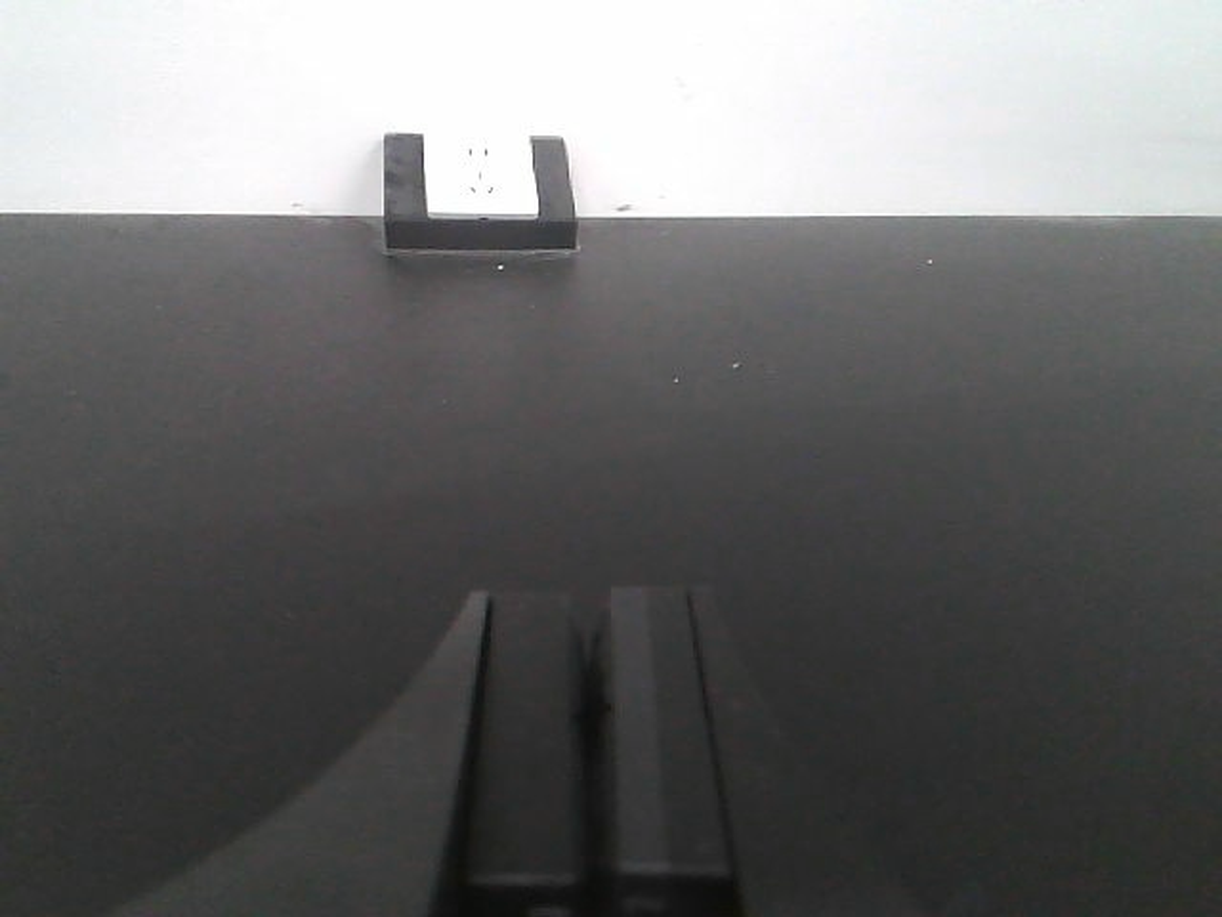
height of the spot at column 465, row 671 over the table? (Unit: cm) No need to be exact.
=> 17
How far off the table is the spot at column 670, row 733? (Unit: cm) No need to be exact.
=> 17
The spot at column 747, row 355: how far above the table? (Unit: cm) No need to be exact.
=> 0
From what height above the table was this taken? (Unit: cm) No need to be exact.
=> 24
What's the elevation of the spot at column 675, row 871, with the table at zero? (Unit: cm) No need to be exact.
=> 17
